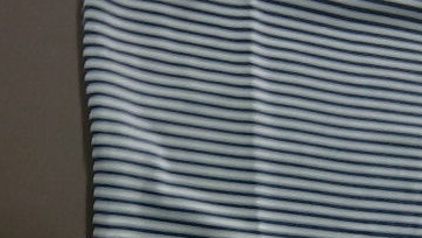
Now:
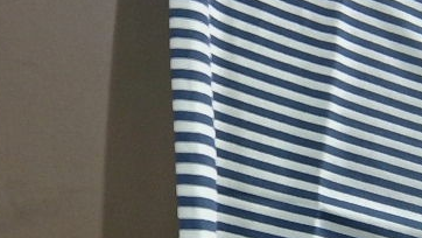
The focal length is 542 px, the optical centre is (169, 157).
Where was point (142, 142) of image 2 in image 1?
out of view
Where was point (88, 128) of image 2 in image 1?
out of view
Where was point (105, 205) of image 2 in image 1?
out of view
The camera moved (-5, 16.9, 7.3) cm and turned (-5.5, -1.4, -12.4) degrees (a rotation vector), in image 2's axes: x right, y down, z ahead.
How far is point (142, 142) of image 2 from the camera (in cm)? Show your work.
Match in image 1: out of view, so can't triangulate
Estimated depth ≈ 18.9 cm
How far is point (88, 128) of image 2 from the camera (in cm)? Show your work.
Match in image 1: out of view, so can't triangulate
Estimated depth ≈ 18.5 cm
